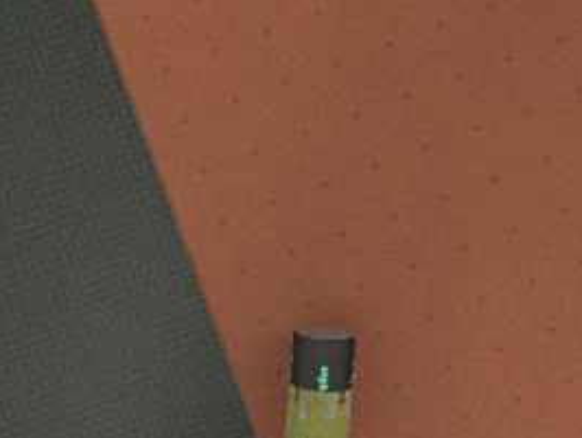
- How far is the battery at (320, 395) from where the picture was taken? Roughly is fine. Tell me briefly.
- Looks like 431 mm.
- distance from camera to the spot at (149, 255)? Roughly is fine. Tell me briefly.
- About 1086 mm from the camera.
- So how far away from us is the spot at (410, 342) in this picture? Roughly is fine. Tell me briefly.
- 454 mm, roughly.
